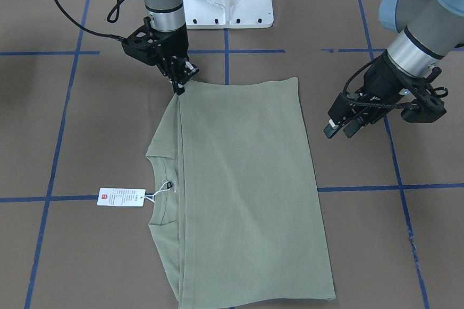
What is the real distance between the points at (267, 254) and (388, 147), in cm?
39.9
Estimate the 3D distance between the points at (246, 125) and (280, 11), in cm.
39.1
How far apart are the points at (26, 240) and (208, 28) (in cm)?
67.9
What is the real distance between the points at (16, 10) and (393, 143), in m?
1.080
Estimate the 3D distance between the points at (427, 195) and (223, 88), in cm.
55.3
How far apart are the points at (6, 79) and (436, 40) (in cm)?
97.5
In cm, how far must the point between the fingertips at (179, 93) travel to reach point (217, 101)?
9.4
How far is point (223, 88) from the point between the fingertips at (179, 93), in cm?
11.1
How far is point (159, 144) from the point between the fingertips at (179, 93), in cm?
13.7
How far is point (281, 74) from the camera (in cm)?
97.3
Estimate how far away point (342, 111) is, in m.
0.620
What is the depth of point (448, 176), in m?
0.878
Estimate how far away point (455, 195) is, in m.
0.852
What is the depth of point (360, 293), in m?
0.754
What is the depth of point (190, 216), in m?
0.797
